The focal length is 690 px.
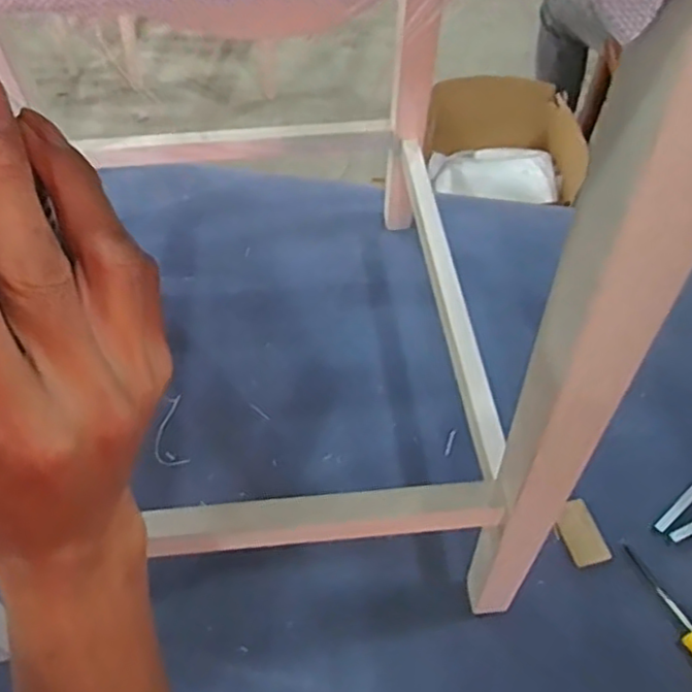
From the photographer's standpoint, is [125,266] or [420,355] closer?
[125,266]

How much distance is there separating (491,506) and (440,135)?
140.9 cm

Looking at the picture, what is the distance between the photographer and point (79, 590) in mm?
251

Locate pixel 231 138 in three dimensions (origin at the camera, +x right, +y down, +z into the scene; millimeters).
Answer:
(-127, -230, 775)

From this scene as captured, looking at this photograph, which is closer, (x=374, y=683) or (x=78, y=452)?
(x=78, y=452)

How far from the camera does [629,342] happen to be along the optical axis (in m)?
0.312

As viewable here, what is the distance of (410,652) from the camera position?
1.945 feet

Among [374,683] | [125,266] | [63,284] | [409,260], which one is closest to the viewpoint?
[63,284]

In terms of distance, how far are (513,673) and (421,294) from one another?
0.439m

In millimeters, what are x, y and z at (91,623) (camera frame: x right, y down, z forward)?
(-96, 104, 257)

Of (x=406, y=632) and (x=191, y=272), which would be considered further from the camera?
(x=191, y=272)

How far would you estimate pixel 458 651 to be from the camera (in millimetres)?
593

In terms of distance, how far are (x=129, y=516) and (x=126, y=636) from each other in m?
0.046

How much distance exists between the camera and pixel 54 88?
2386 millimetres

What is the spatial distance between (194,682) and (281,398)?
0.283 metres

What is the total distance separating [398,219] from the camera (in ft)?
2.999

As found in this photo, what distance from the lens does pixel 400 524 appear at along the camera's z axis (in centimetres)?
47.2

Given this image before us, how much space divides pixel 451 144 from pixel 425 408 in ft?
3.756

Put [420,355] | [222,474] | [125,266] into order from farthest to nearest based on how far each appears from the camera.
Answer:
[420,355], [222,474], [125,266]

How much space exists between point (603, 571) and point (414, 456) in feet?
0.663

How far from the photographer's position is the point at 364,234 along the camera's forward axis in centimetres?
90.6

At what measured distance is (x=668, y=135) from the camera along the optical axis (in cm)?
23.0

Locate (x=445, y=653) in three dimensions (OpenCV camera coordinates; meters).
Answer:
(0.085, 0.264, 0.591)
